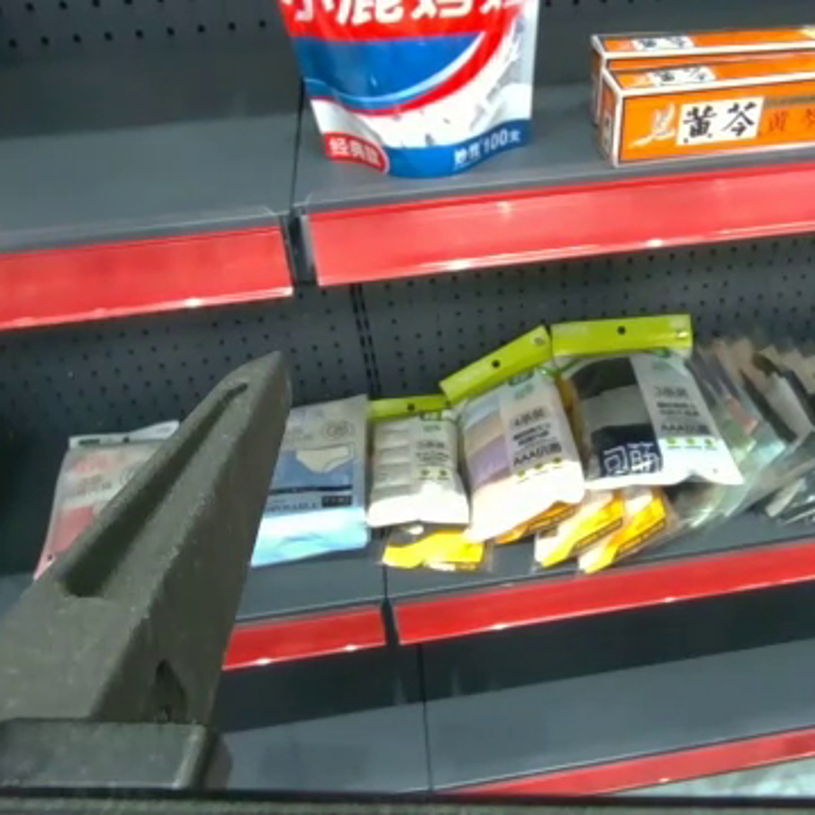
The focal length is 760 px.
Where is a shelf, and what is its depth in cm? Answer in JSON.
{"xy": [734, 216], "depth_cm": 44.1}
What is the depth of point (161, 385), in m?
0.830
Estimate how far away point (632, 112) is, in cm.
41.2
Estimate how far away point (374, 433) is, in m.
0.811
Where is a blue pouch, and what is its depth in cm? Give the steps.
Location: (406, 82)
Endpoints: (304, 88), (533, 88)
Apparent size = 533 - 304 = 229 px
Real size ≈ 12.9 cm
Depth = focal length × real size / apparent size = 760 × 12.9 / 229 = 42.8 cm
